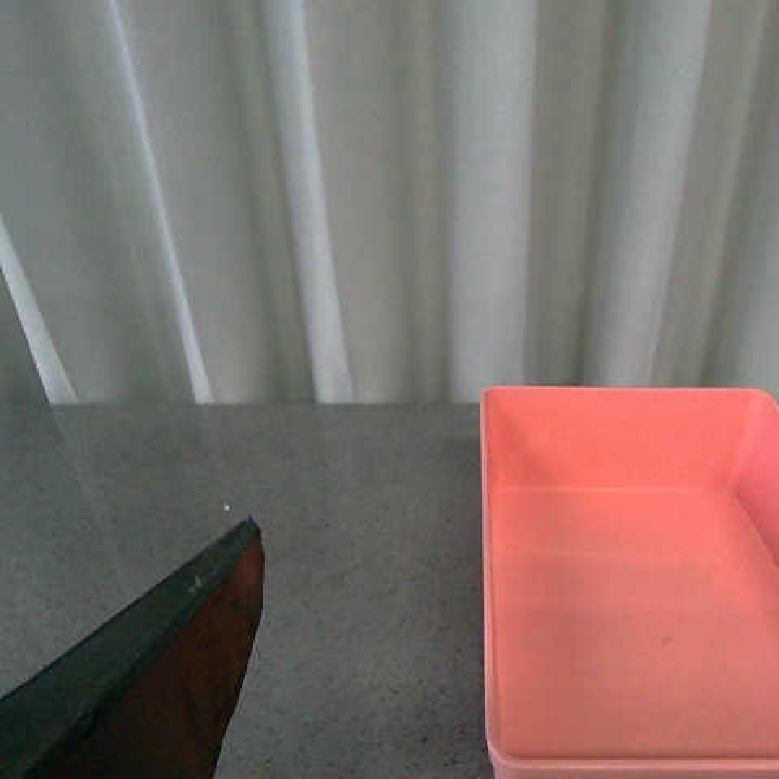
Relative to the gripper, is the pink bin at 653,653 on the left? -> no
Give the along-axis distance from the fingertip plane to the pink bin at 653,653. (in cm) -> 21.2
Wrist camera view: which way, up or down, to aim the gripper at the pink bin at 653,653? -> down
